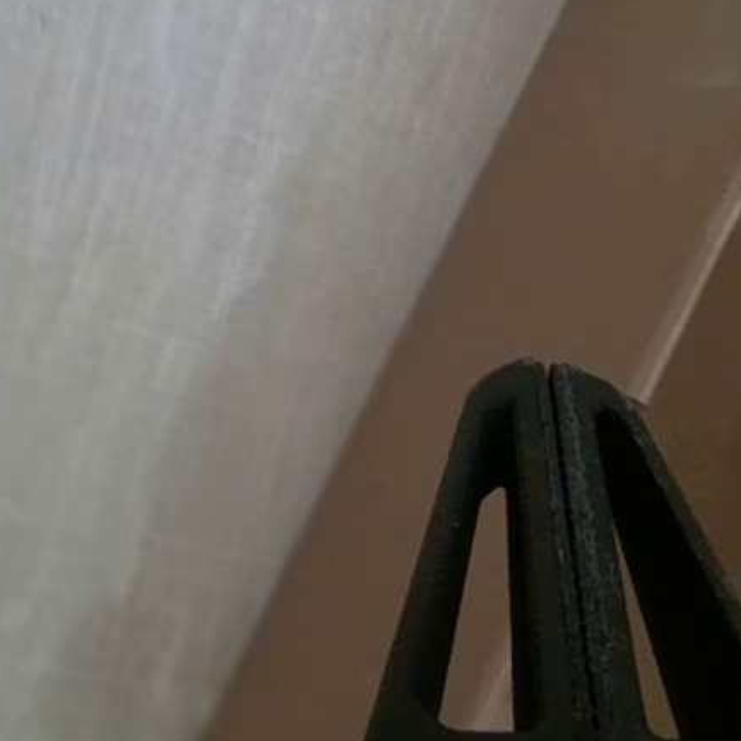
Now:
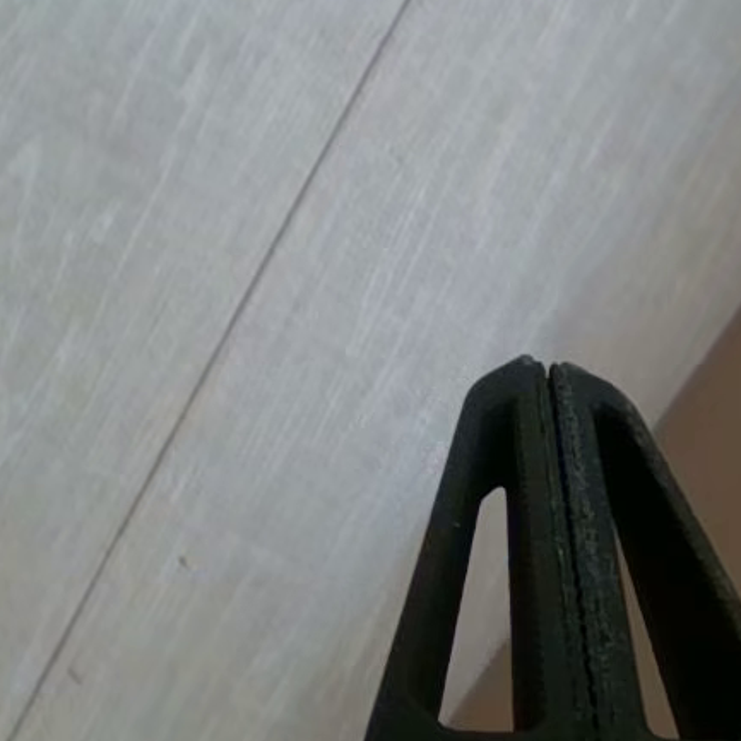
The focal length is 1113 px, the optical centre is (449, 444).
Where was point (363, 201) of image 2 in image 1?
[8, 73]
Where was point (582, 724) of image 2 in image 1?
on the gripper
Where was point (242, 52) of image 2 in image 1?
out of view
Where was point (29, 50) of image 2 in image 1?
out of view
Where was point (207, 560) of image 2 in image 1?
out of view
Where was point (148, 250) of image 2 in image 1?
out of view
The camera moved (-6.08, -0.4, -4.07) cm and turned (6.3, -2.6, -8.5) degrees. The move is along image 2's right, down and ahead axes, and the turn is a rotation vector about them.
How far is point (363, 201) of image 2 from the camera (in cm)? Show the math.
In image 1: (8, 73)
Lens distortion: small
Corrected for the turn = (8, 73) rotated by (-6.3, 2.6, 8.5) degrees = (126, 155)
Shift in x = 126 - 363 = -237 px
Pixels from centre = 126 - 449 = -323 px
Depth = (focal length × move right - pixels from centre × move ahead) / shift = (1113 × (-6.08) - (-323) × (-4.07)) / (-237) = (-6767.04 - 1314.61) / (-237) = -8081.65 / (-237) = 34.1 cm
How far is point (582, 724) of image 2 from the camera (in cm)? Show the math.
In image 1: it moves with the camera, so can't triangulate
Depth ≈ 8.2 cm
